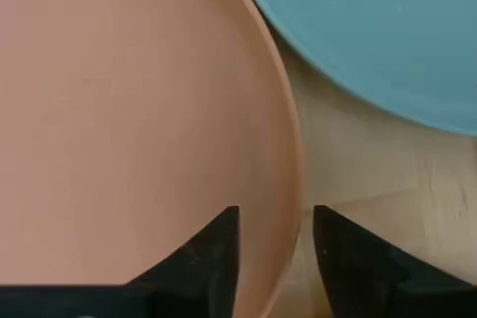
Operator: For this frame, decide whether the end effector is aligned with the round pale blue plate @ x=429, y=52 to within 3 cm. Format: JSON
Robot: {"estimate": false}
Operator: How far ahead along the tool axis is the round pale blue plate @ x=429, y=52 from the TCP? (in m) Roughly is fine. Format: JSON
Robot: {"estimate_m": 0.02}
